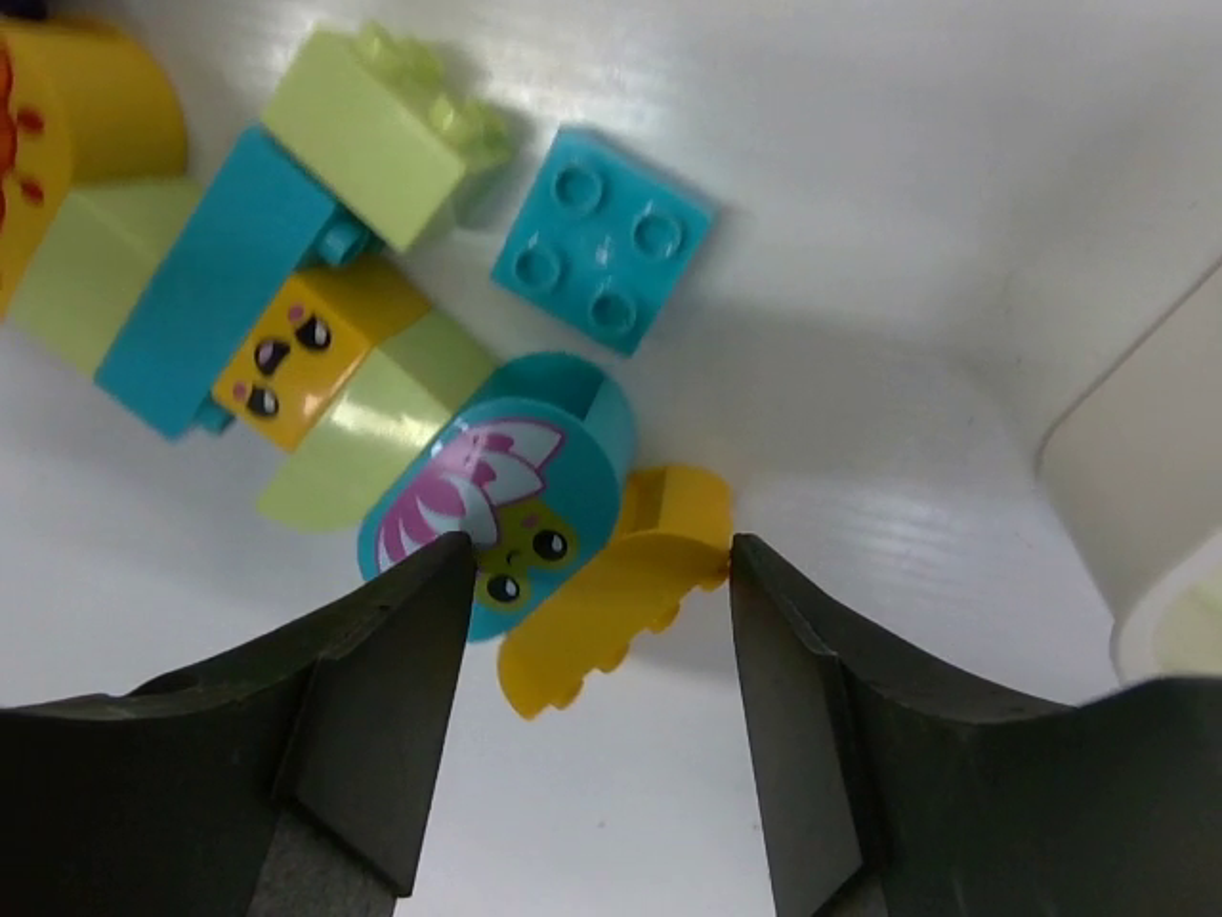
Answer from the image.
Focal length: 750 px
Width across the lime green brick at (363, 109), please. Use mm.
I'd estimate 31 millimeters.
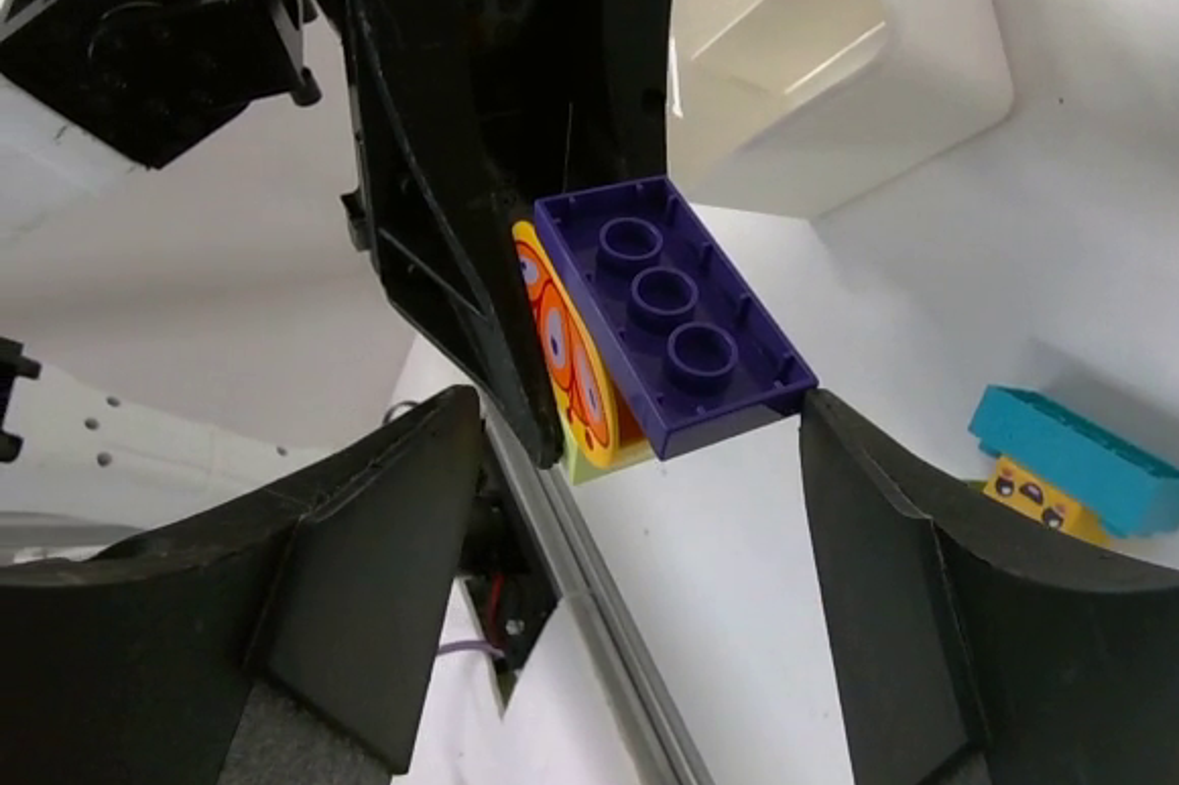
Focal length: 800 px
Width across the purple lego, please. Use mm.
I'd estimate 32 millimeters.
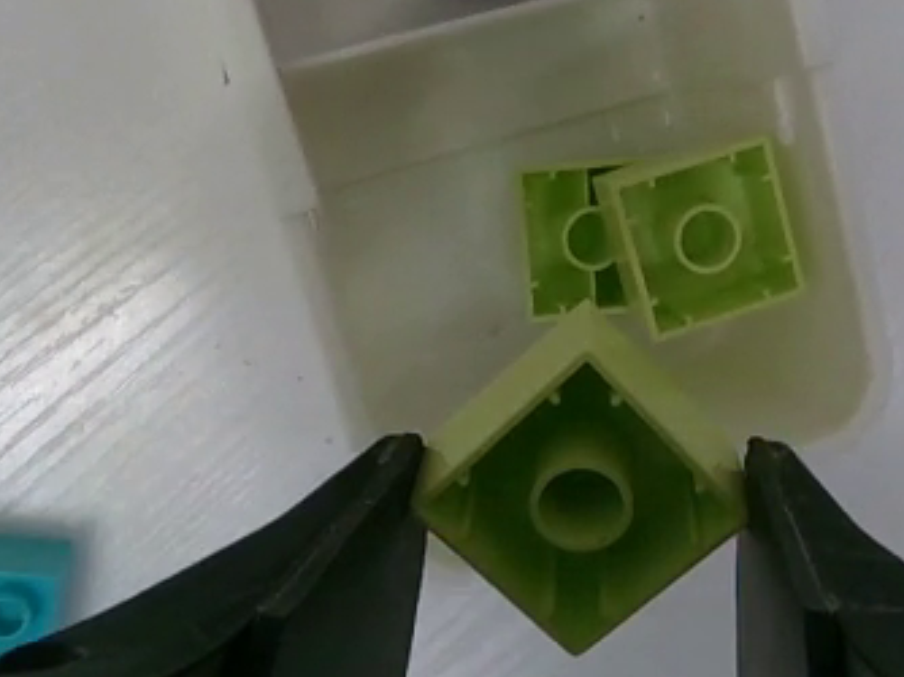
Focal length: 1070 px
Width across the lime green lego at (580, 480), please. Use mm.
I'd estimate 36 millimeters.
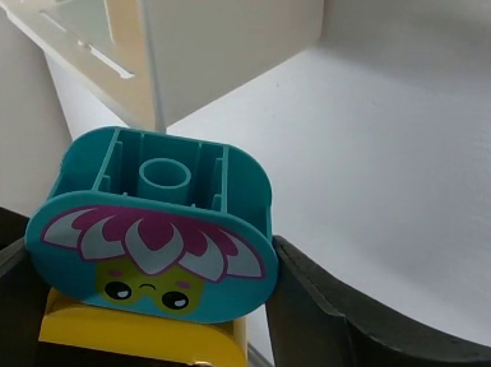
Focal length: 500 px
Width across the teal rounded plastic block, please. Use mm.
I'd estimate 53 millimeters.
